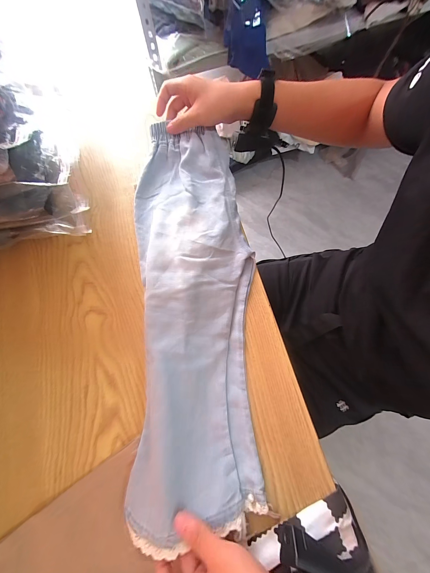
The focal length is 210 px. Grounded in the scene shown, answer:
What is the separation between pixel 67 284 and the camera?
1.167 ft

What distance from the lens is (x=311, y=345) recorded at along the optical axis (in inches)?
17.47

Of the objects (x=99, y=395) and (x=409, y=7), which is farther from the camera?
(x=409, y=7)

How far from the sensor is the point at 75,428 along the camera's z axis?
30.3 cm

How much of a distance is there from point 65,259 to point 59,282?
0.042 metres

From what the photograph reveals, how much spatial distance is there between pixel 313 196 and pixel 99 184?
1199mm

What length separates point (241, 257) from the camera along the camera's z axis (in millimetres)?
339

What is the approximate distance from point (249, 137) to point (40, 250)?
0.418 m

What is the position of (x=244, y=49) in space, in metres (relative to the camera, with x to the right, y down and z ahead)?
(0.089, -0.716, 0.647)

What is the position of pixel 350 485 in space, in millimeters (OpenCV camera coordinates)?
(555, 814, 876)

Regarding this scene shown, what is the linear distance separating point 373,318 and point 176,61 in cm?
86.0

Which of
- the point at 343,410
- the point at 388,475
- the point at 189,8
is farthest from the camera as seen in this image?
the point at 388,475

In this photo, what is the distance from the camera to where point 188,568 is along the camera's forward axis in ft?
0.743

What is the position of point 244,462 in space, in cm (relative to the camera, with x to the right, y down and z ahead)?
(3.9, 22.8, 27.7)

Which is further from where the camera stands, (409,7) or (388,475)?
(388,475)

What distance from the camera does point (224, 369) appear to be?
1.007 ft

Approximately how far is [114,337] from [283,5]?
3.177 ft

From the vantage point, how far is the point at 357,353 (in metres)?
0.362

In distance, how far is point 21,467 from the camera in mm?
295

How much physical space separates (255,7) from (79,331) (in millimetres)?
901

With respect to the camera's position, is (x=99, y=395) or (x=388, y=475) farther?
(x=388, y=475)

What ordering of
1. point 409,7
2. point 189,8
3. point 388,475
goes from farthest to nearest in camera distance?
point 388,475, point 409,7, point 189,8

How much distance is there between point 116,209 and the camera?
38.8 centimetres
